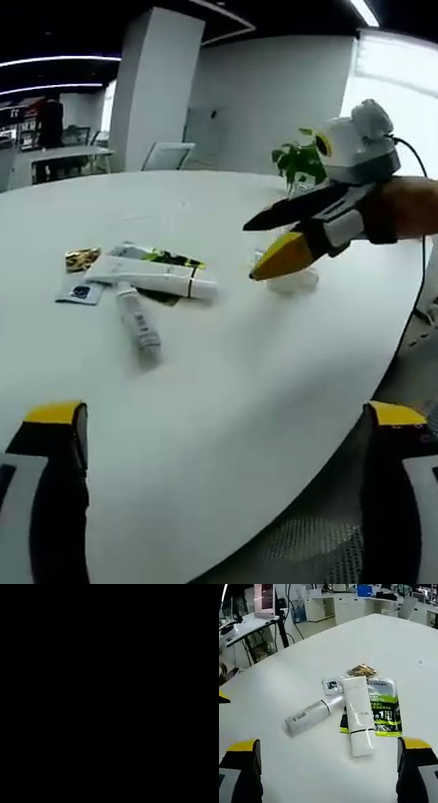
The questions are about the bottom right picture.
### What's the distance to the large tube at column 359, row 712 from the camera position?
Looks like 0.23 metres.

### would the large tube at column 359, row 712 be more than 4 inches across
no

